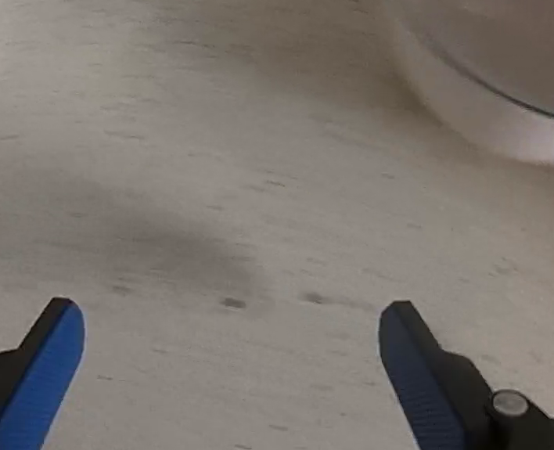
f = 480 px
Of the point at <527, 268> and the point at <64, 124>, is the latter farther from the camera? Yes or no?
Yes.
Depth-wise, the point at <52, 359> or the point at <219, 90>: which comes first?
The point at <52, 359>.
Tell me the distance between the camera and the point at <339, 367>.
Roughly 13.3 cm.
Let me know the depth of the point at <346, 114>.
Roughly 17.0 cm.
Find the distance between the point at <219, 90> and the point at <527, 268>.
Roughly 12.7 cm.
depth of the point at <335, 101>
Roughly 17.3 cm.
Please give distance of the point at <339, 367> from the point at <335, 101>.
Roughly 9.5 cm.
